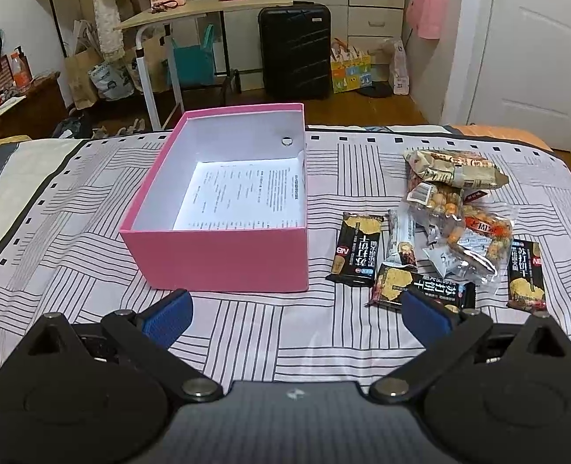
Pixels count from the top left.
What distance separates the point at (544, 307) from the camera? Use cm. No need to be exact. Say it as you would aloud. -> Thirty centimetres
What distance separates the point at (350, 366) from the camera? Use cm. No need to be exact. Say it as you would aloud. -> Thirty centimetres
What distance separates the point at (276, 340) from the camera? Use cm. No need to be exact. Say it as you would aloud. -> Thirty-three centimetres
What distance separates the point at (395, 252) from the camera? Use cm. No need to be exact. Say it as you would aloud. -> Thirty-eight centimetres
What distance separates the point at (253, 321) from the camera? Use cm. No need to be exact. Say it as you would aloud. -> Thirty-five centimetres
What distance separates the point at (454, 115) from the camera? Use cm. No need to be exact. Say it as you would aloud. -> One hundred twenty-nine centimetres
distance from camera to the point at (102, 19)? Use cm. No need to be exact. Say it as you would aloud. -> One hundred centimetres
